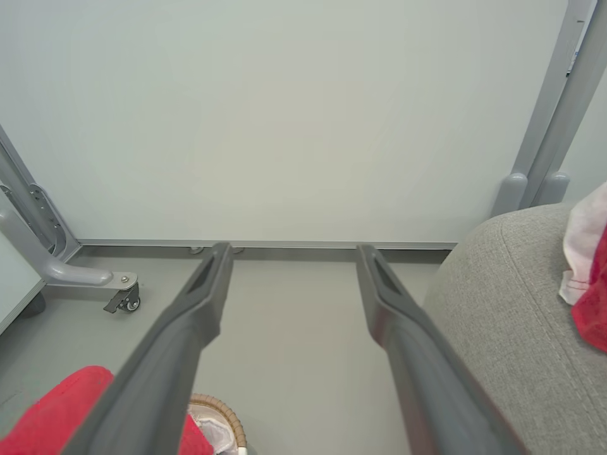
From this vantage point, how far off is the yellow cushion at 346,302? not in the image
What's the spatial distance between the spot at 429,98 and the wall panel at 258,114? ~10.5 inches
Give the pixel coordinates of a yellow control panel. no yellow control panel visible
